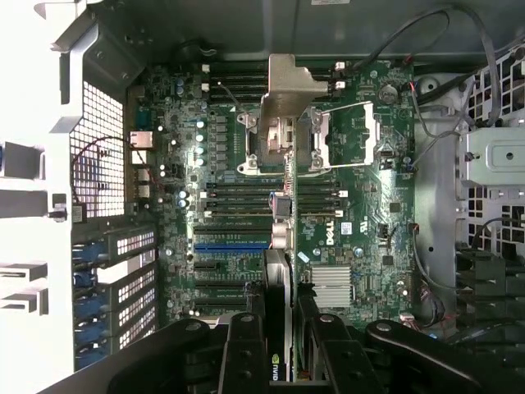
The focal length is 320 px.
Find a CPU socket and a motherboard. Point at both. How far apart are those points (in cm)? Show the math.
CPU socket: pixel (254, 151), depth ≈ 35.6 cm
Motherboard: pixel (365, 206), depth ≈ 35.5 cm
Offset in the image plane ≈ 13.6 cm
Depth offset = 35.6 - 35.5 = 0.1 cm
Distance = √(offset in the image plane² + depth offset²) = √(13.6² + 0.1²) = 13.6 cm
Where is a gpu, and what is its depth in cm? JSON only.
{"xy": [279, 274], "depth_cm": 14.7}
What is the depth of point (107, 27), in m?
0.242
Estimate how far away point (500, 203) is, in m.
0.311
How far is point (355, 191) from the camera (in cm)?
35.5
